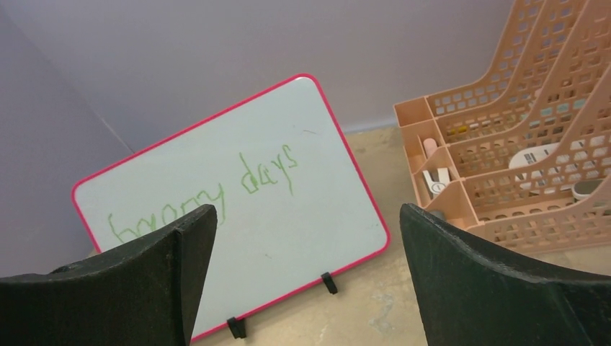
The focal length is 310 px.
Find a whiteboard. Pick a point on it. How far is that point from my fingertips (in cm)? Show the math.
Where the fingertips would meet: at (307, 210), depth ≈ 15.0 cm
Whiteboard: at (261, 162), depth ≈ 47.6 cm
Forward = object depth - fingertip depth = 47.6 - 15.0 = 32.6 cm
Right of the fingertips ≈ -7.3 cm
Down from the fingertips ≈ -3.9 cm
Distance = sqrt(forward^2 + right^2 + down^2) = sqrt(32.6^2 + (-7.3)^2 + (-3.9)^2) = 33.6 cm
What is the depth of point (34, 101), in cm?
76.7
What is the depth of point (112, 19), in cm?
69.4
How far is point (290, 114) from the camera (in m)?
0.473
